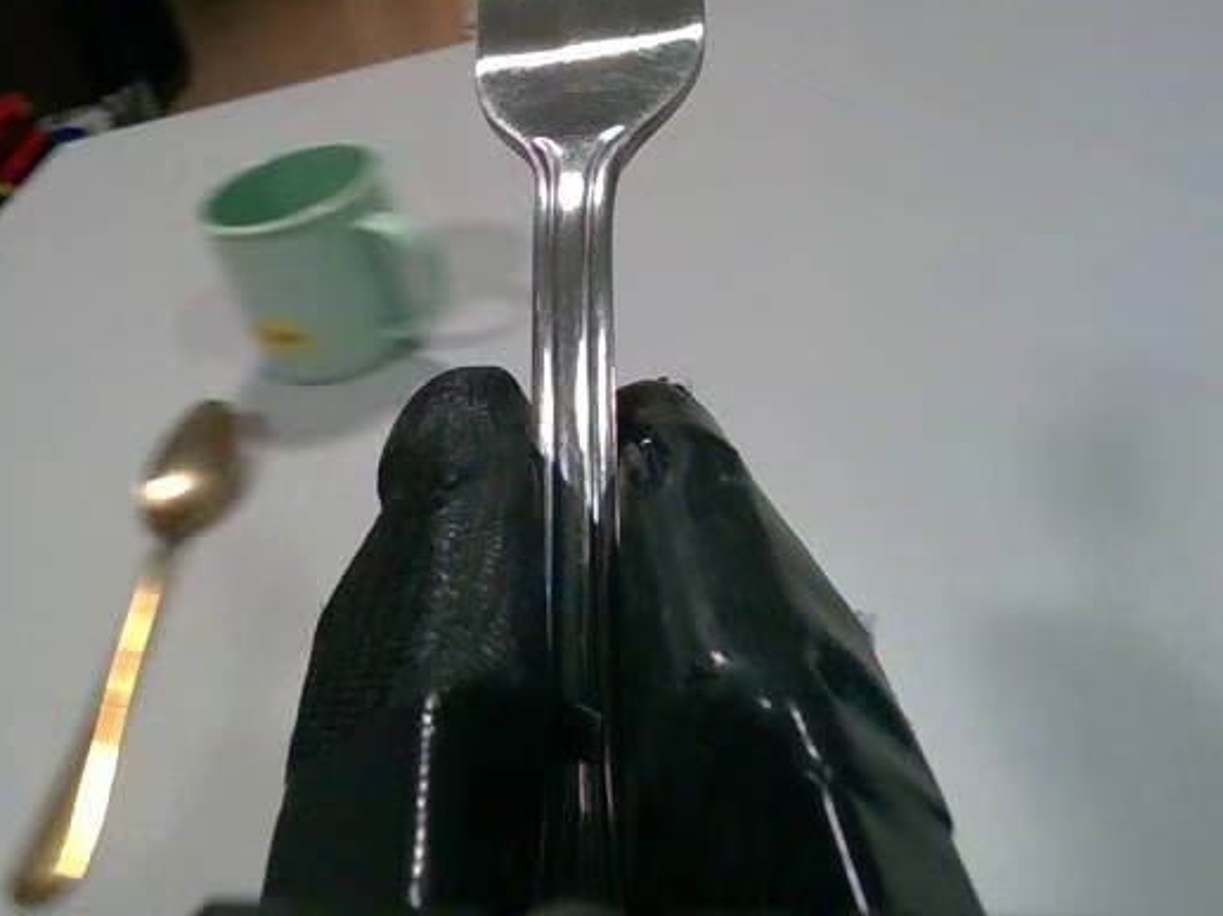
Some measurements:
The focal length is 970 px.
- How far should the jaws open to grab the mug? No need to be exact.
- 3 inches
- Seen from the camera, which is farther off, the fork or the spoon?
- The spoon
